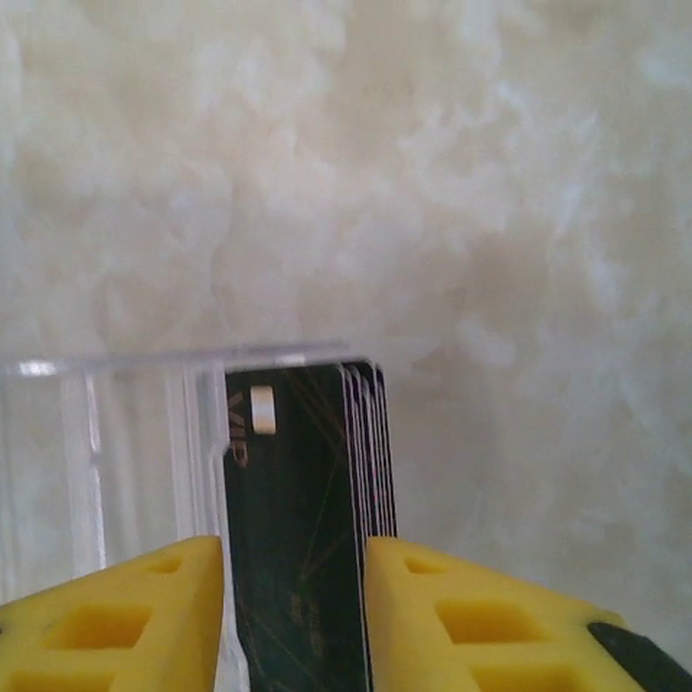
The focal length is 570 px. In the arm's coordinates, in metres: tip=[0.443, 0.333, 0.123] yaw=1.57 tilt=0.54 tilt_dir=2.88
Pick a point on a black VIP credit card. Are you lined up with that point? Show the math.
Black VIP credit card: pixel (300, 500)
Going straight down, the gripper lands at: (263, 506)
Offset right in the picture: about 0.008 m
Offset up in the picture: about 0.002 m
Picture right, in the arm's axes = (cos(yaw), sin(yaw)) = (cos(1.57), sin(1.57)) = (0.001, 1.000)
Picture up, in the arm's axes = (-sin(yaw), cos(yaw)) = (-1.000, 0.001)
Move = offset right * picture right + offset up * picture up = 0.008 * (0.001, 1.000) + 0.002 * (-1.000, 0.001) = (-0.002, 0.008) m
Target = tip + move = (0.443, 0.333) + (-0.002, 0.008) = (0.441, 0.341) m
Distance to move = sqrt((-0.002)^2 + 0.008^2) = 0.008 m
Lined up (within 0.02 m)? 0.008 < 0.02, so yes
